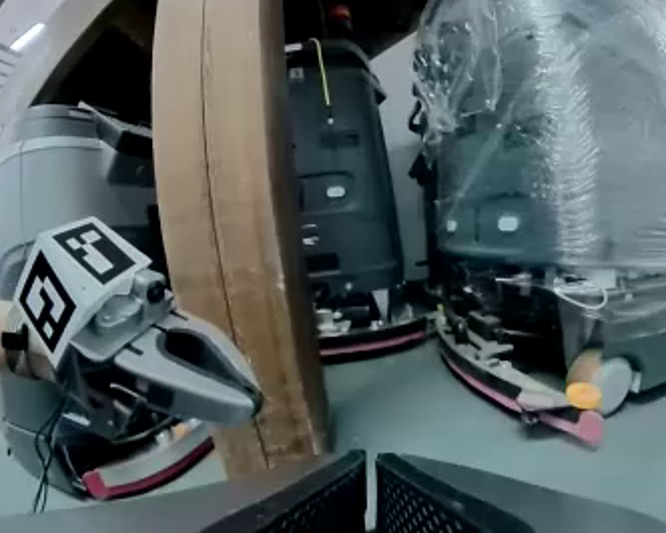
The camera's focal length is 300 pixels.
Which is closest to the camera between the point at (418, 147) and the point at (522, 467)? Use a full sentence.
Weighing the point at (418, 147) against the point at (522, 467) for camera distance, the nearer is the point at (522, 467).
What's the camera depth reading for the point at (239, 383)? Use a full sentence.
The estimated depth of the point at (239, 383) from the camera is 22.0 centimetres.
Taking 10 centimetres as the threshold, is the point at (135, 407) beyond it from the camera?
yes
what depth is the point at (414, 303) at
Use a full sentence.
Measured from the camera, the point at (414, 303) is 115.9 centimetres away.
how far between the point at (418, 147) and the point at (470, 211)
Use a full sentence.
In the real scene, the point at (418, 147) and the point at (470, 211) are separated by 107.1 centimetres, point to point.
How far away from the viewer does the point at (470, 211) sit? Use a full sentence.
Measured from the camera, the point at (470, 211) is 68.4 centimetres away.
Quick one: depth of the point at (392, 415)? Use a full sentence.
The point at (392, 415) appears at a camera distance of 60.6 centimetres.
How far apart, point to point, are the point at (392, 415) and the point at (414, 303)? Use a full sentence.
The distance from the point at (392, 415) to the point at (414, 303) is 61.5 centimetres.
